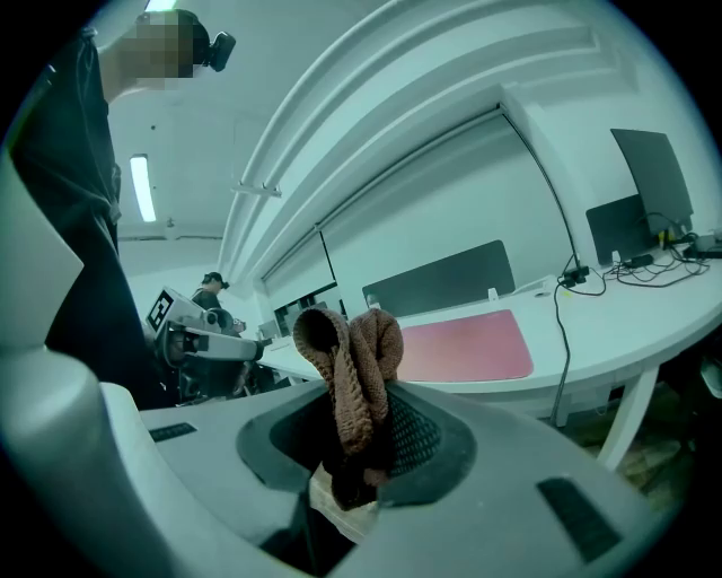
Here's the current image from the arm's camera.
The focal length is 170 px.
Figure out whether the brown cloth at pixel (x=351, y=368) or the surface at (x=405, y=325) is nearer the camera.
brown cloth at pixel (x=351, y=368)
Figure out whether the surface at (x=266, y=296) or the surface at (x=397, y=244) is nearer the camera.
surface at (x=397, y=244)
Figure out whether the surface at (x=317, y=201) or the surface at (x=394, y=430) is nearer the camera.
surface at (x=394, y=430)
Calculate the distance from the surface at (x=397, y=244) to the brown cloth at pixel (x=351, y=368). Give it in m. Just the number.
1.212
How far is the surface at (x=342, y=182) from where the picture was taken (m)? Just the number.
1.187
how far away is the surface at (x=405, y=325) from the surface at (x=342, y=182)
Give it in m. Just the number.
1.146
